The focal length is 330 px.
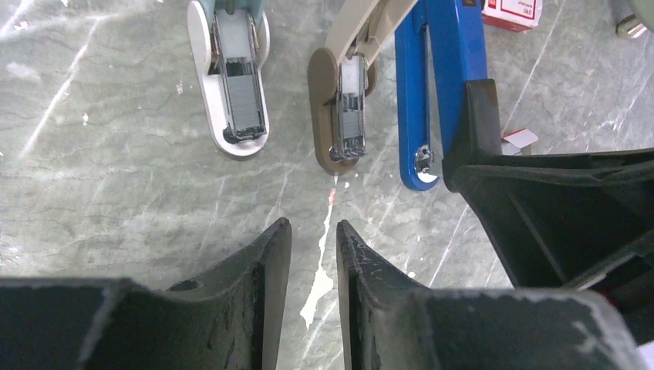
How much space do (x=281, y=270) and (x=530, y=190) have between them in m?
0.116

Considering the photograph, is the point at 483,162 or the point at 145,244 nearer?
the point at 145,244

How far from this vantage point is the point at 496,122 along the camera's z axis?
18.0 cm

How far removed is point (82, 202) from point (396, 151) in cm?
17.3

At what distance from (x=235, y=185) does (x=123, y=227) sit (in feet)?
0.172

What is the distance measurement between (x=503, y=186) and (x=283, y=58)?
12.7 cm

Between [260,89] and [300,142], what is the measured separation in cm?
4.3

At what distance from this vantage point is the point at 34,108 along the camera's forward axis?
123mm

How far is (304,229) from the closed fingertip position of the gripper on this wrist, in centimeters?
4.6

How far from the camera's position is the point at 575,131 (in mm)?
358

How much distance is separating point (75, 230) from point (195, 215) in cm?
4.7

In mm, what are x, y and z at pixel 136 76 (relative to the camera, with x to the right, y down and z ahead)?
(-79, -46, 138)

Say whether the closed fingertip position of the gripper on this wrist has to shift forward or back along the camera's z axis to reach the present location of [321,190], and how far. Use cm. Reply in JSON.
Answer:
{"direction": "forward", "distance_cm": 4.7}

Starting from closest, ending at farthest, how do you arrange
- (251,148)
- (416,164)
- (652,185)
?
1. (652,185)
2. (251,148)
3. (416,164)

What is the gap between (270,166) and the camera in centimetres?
17.7

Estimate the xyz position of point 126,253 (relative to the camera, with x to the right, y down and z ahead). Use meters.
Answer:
(-0.089, 0.030, 0.147)

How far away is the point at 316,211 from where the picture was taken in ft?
0.645

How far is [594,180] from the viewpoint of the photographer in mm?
118

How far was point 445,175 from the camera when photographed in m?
0.197

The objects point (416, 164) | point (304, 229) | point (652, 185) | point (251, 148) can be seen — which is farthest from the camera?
point (416, 164)

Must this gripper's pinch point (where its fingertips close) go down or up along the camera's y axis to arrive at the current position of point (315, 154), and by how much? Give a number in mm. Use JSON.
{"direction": "up", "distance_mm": 36}

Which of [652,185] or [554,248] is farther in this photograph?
[554,248]

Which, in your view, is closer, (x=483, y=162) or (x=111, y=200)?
(x=111, y=200)

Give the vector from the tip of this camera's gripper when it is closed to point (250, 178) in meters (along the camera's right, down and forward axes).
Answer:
(-0.033, -0.022, 0.022)

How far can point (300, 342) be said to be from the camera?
20.6 cm

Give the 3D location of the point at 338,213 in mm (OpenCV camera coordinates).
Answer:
(8, 16, 205)

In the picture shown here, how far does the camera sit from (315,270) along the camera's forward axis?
0.667 feet
